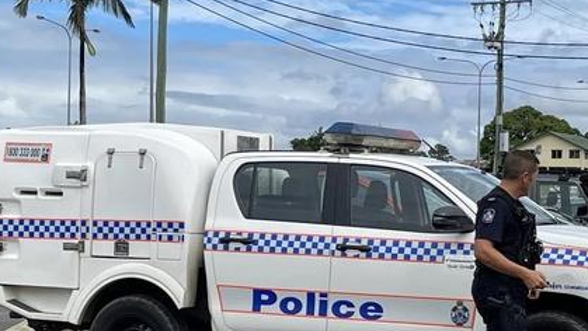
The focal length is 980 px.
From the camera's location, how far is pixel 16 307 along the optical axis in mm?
8213

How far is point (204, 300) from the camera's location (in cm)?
784

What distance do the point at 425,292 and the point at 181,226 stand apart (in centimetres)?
198

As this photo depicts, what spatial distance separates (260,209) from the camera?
7.64 metres

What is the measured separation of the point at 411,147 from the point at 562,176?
478 centimetres

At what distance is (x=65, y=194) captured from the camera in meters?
8.05

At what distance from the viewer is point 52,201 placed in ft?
26.5

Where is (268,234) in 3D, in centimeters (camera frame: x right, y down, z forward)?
(-19, 53, 746)

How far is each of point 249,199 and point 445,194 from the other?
1.54 metres

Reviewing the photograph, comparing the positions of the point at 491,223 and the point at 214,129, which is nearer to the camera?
the point at 491,223

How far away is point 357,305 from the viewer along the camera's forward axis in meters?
7.19

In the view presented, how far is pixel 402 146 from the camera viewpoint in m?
8.59

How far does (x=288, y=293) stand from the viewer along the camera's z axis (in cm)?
738

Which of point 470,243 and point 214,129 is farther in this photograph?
point 214,129

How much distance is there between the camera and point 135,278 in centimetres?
783

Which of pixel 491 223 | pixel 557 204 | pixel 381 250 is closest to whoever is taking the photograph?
pixel 491 223

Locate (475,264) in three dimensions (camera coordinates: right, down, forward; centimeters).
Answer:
(124, 68, 670)

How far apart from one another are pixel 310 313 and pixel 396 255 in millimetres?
792

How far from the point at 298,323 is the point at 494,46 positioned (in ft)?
125

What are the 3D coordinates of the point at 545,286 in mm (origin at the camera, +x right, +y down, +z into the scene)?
(1544, 747, 5999)

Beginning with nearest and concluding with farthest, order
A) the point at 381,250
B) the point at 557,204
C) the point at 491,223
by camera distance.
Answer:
the point at 491,223, the point at 381,250, the point at 557,204

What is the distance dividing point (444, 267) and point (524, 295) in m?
0.97
